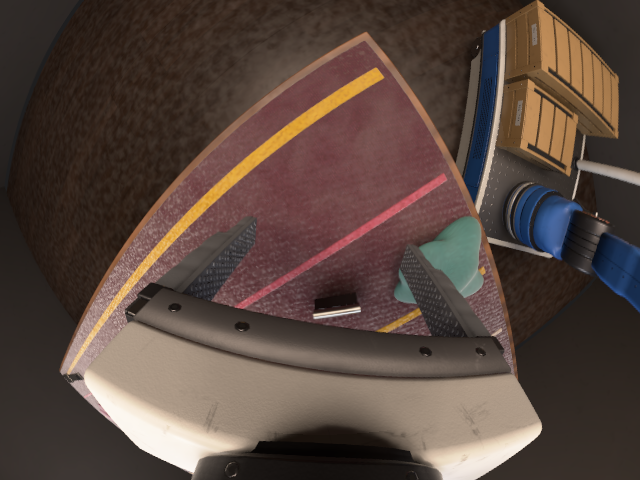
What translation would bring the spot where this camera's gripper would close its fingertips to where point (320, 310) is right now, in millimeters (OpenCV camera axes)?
(-8, 78, 70)

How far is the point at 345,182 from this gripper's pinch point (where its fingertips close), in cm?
7.7

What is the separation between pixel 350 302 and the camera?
0.907 feet

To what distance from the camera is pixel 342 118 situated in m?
0.227

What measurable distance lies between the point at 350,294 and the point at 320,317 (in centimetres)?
4.4

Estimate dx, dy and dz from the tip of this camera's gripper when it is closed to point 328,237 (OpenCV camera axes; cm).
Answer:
(0.0, -0.6, 6.4)

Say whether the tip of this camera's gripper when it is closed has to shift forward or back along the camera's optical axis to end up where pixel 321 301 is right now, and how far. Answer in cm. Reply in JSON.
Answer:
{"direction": "forward", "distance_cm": 7.7}

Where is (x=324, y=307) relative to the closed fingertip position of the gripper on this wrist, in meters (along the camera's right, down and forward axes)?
(-0.004, 0.075, 0.071)

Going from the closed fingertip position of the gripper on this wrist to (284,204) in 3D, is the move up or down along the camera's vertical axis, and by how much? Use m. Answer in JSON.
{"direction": "up", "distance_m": 0.041}

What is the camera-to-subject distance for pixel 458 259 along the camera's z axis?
25.9 centimetres

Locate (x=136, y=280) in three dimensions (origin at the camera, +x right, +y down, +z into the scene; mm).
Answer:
(-289, 64, 312)

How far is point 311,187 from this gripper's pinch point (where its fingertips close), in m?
0.076

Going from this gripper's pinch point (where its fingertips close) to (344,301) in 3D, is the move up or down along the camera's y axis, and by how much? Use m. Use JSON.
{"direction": "down", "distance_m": 0.068}

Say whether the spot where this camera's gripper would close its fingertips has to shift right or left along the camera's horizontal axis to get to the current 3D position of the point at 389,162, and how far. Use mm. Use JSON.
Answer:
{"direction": "right", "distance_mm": 62}

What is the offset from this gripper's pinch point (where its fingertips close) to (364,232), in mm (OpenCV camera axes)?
(39, -11, 59)

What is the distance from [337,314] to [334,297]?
21 mm

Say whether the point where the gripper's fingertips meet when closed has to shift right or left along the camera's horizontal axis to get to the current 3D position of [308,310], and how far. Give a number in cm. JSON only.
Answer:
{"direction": "left", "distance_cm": 2.4}

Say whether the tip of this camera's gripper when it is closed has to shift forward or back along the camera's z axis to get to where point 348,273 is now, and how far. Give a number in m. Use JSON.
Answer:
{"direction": "forward", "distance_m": 0.079}

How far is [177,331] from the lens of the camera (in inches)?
2.37

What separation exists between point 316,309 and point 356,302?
47 millimetres
